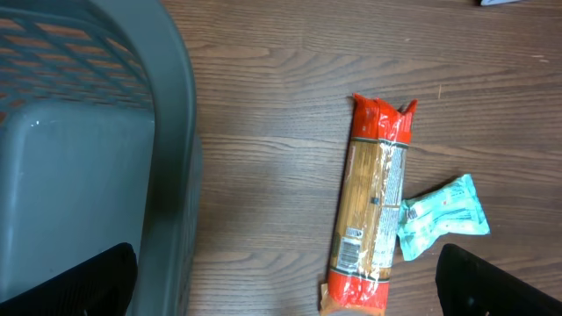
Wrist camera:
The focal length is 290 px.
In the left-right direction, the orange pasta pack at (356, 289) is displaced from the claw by 0.099 m to the right.
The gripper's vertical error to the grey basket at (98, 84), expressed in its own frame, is 0.017 m up.
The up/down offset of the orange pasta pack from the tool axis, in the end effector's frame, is 0.250 m down.
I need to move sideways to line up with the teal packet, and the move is 0.222 m to the right.
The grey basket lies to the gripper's left.
